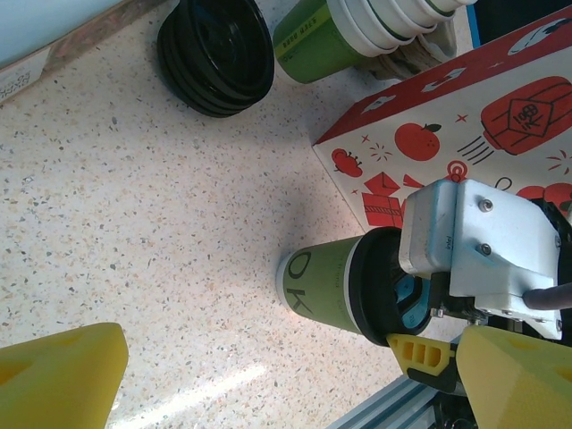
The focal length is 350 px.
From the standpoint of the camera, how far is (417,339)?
0.215m

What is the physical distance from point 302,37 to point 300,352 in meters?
0.290

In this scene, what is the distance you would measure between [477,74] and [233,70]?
18.5 centimetres

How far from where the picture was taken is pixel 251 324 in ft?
0.992

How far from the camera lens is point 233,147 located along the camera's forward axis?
0.313 metres

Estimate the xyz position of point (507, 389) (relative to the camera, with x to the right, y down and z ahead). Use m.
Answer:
(0.047, 0.037, 0.073)

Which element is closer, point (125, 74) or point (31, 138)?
point (31, 138)

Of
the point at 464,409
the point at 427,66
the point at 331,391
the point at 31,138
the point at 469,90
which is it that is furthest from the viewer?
the point at 464,409

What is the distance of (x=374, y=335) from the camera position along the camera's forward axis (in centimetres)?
23.8

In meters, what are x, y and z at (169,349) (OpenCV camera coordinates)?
(-0.086, 0.101, 0.256)

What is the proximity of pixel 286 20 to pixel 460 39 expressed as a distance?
1.684ft

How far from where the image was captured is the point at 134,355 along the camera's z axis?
0.790 feet

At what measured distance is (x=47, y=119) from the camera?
0.225m

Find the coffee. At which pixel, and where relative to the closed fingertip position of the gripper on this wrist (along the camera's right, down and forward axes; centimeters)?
(326, 286), offset (2.9, 2.0, 16.7)

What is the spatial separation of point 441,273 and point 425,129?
0.587 ft

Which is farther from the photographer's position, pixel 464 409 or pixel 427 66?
pixel 464 409

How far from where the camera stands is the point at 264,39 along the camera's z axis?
281 mm

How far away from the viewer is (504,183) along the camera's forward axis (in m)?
0.279

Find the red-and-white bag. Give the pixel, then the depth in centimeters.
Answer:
(465,125), 26.8 centimeters
